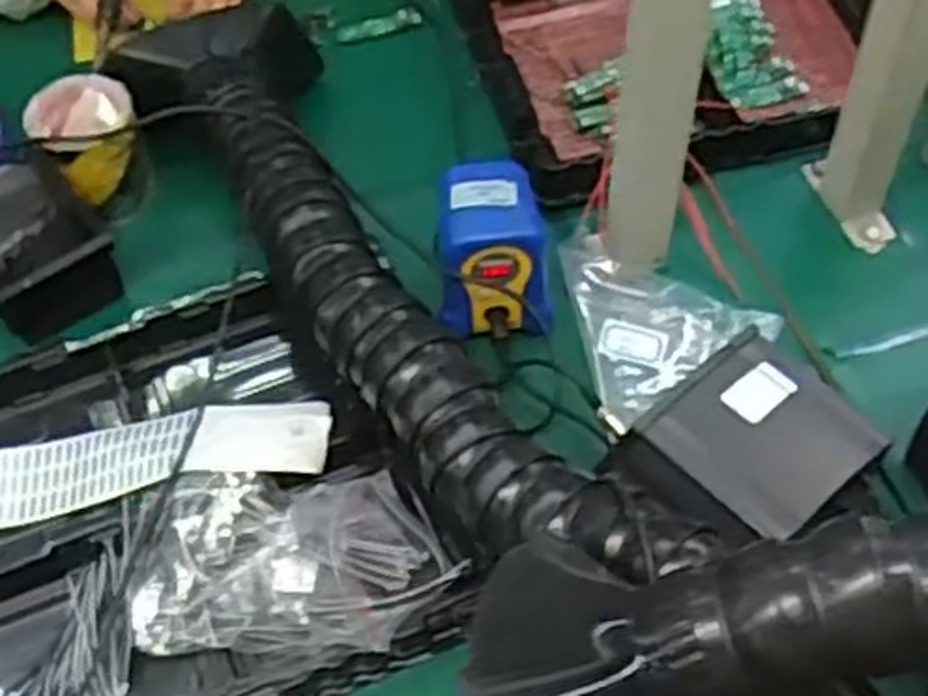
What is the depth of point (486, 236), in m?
0.890
